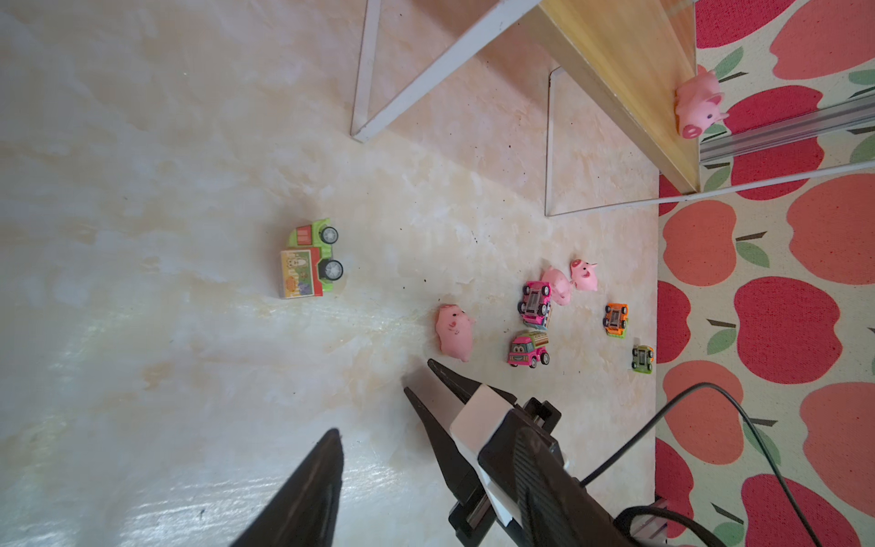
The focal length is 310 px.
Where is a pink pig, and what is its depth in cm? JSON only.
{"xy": [454, 323], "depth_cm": 28.8}
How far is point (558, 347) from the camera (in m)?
0.43
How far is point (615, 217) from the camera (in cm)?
57.0
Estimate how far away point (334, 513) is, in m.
0.09
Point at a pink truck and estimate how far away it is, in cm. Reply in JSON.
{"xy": [527, 352], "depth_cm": 34.2}
